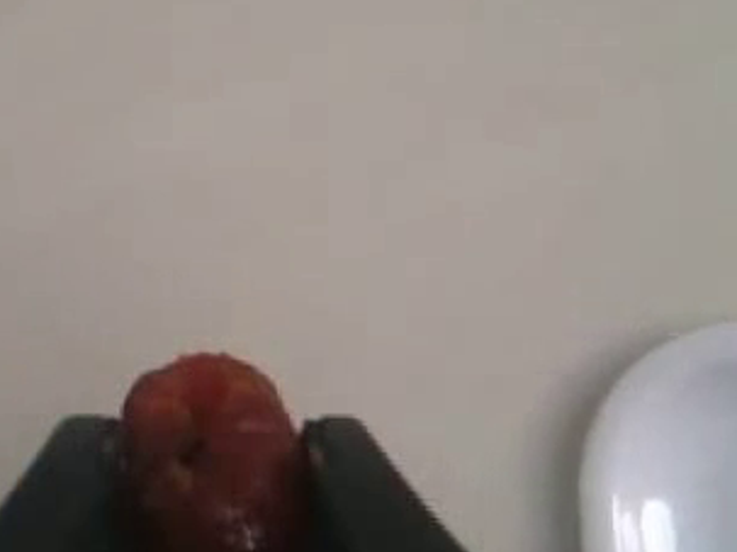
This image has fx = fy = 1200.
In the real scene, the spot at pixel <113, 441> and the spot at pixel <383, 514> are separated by 2.6 centimeters, point to point.
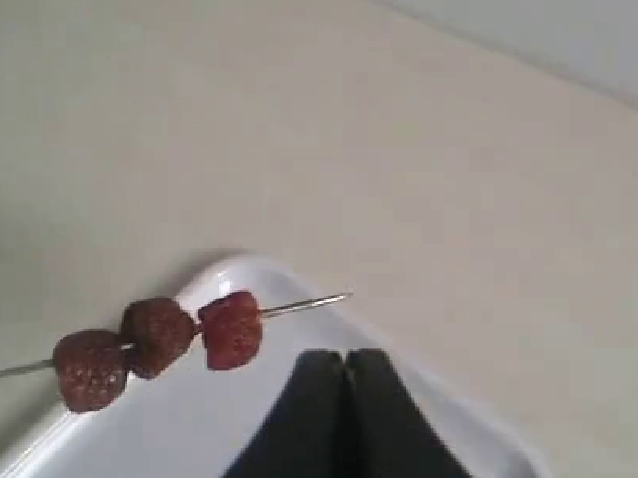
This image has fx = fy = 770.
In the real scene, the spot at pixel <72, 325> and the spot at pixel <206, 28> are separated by 22.3 centimeters, point to point.
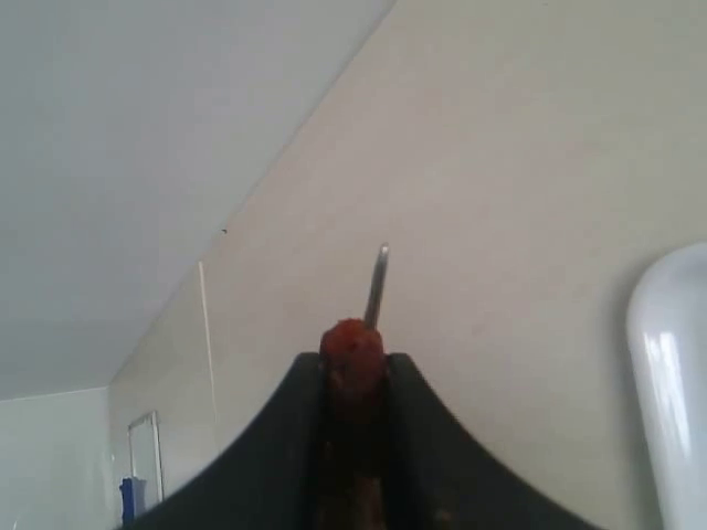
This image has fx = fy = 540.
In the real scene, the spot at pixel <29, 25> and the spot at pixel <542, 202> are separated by 30.4 centimeters, point to point.
